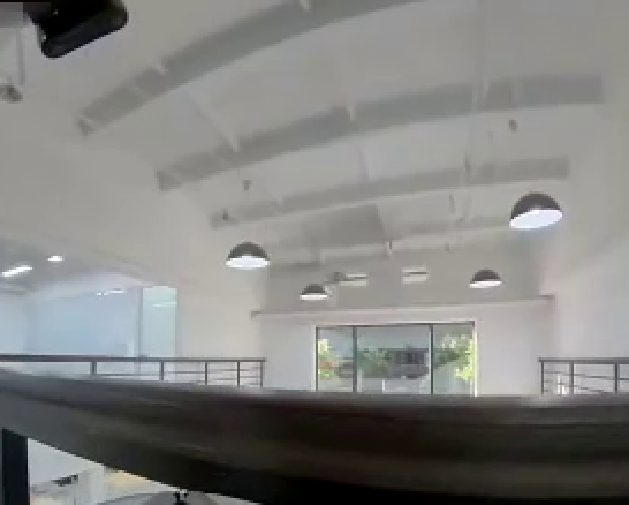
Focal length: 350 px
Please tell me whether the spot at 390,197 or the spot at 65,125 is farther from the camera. The spot at 390,197 is deeper.
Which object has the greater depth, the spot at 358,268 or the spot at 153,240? The spot at 358,268 is more distant.
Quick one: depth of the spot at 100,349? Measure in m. 4.72 m or so.
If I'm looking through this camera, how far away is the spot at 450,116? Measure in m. Its depth is about 3.31 m.
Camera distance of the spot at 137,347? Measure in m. 4.61 m, roughly.
